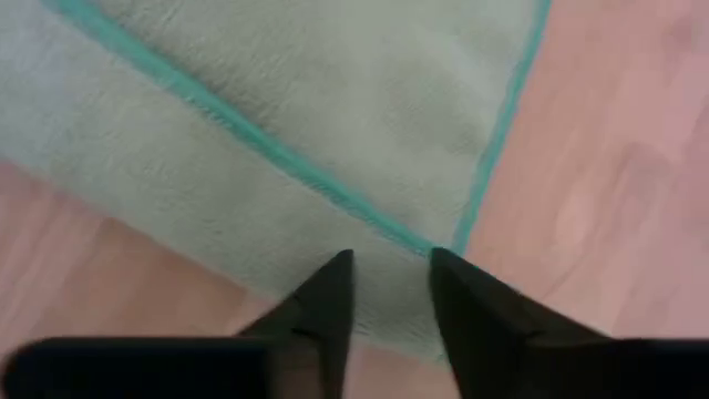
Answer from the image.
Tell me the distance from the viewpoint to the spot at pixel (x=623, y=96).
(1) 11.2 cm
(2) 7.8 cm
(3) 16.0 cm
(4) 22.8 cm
(3) 16.0 cm
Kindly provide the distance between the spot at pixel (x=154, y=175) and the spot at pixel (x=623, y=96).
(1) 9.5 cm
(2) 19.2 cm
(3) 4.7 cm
(2) 19.2 cm
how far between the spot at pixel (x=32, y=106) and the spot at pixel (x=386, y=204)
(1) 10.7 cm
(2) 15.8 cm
(1) 10.7 cm
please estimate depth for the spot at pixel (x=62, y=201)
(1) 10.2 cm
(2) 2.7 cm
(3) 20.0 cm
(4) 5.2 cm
(1) 10.2 cm
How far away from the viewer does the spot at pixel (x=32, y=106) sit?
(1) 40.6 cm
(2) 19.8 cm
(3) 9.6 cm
(3) 9.6 cm
